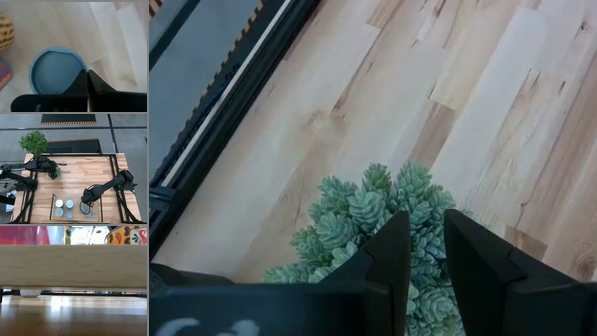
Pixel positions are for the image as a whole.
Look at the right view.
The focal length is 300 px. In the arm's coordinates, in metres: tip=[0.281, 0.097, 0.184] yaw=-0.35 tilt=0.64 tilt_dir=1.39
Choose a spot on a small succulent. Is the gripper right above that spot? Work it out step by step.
Small succulent: at (376, 210)
Spot straight below the gripper: (431, 238)
Error right in the image ~ -0.031 m
Error up in the image ~ 0.015 m
Image right, in the arm's axes = (cos(yaw), sin(yaw)) = (cos(-0.35), sin(-0.35)) = (0.939, -0.343)
Image up, in the arm's axes = (-sin(yaw), cos(yaw)) = (0.343, 0.939)
Move = error right * image right + error up * image up = -0.031 * (0.939, -0.343) + 0.015 * (0.343, 0.939) = (-0.024, 0.025) m
Goal = tip + move = (0.281, 0.097) + (-0.024, 0.025) = (0.257, 0.122) m
Distance to move = sqrt((-0.024)**2 + 0.025**2) = 0.035 m
Lined up (within 0.02 m)? 0.035 >= 0.02, so no
